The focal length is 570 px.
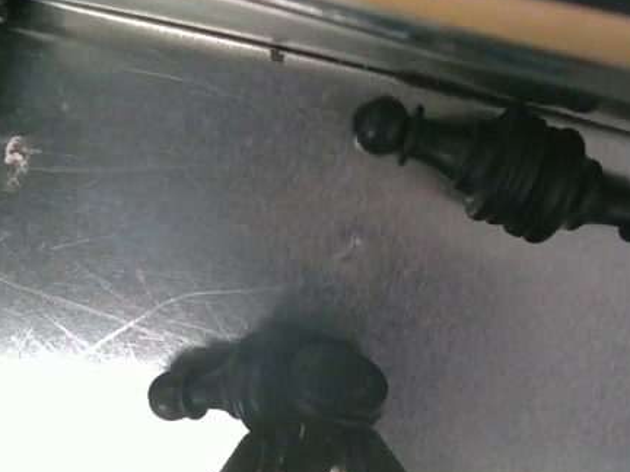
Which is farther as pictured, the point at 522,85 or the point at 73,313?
the point at 73,313

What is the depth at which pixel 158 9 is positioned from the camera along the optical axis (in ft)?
0.231

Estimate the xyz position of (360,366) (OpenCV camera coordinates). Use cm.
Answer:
(0.7, 2.1, 9.3)

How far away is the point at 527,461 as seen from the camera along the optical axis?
0.311 feet

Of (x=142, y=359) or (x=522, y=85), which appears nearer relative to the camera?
(x=522, y=85)

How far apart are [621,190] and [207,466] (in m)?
0.080

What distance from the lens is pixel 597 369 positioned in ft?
0.301

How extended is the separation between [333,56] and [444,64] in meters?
0.017

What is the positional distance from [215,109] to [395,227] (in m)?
0.034

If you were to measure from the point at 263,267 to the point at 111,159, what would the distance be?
30mm

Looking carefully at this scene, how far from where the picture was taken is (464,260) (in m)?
0.090

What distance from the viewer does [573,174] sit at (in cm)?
7.6

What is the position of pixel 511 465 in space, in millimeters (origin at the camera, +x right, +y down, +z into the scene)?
(33, 39, 95)

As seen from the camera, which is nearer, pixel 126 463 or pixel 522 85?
pixel 522 85

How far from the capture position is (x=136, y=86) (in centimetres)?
8.9

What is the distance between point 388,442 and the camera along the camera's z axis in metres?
0.096

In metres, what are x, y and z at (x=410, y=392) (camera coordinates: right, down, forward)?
(0.016, 0.026, 0.094)

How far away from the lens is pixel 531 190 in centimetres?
7.7

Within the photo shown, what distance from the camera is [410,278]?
0.300 ft

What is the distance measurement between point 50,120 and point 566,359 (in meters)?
0.092
